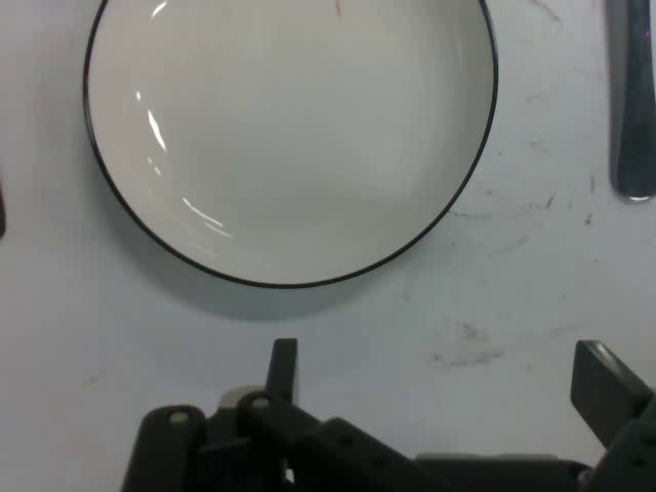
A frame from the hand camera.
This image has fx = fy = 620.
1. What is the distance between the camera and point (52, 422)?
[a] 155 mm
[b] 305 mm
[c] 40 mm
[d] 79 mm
[b]
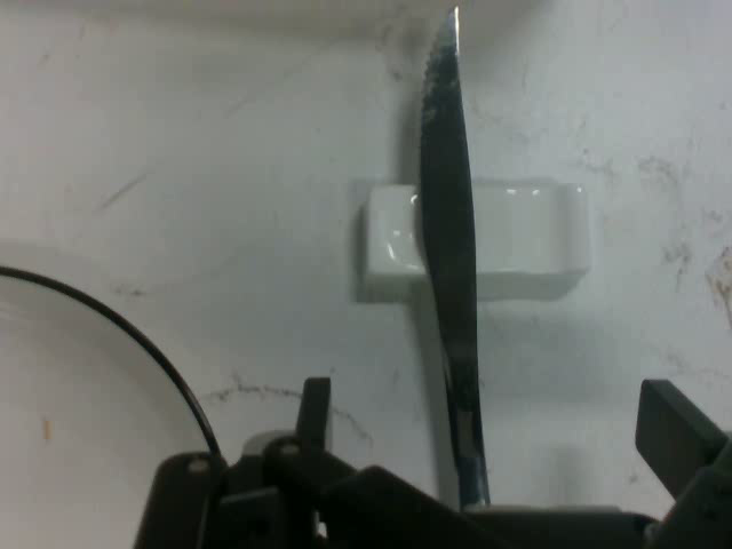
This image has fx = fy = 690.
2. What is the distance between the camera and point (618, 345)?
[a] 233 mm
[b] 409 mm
[a]
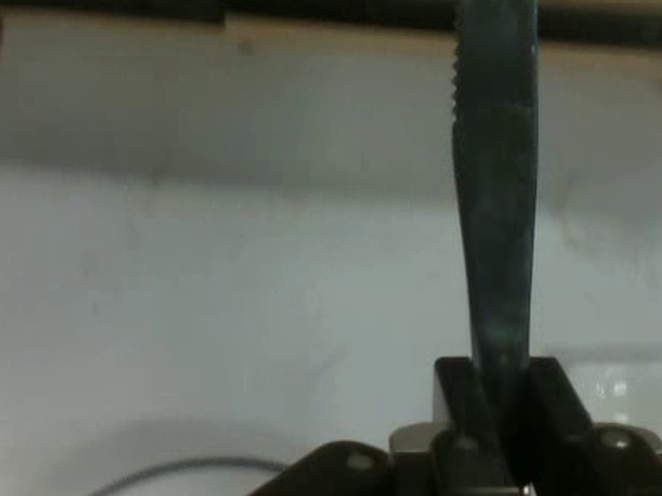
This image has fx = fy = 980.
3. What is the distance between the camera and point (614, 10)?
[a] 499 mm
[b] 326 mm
[b]
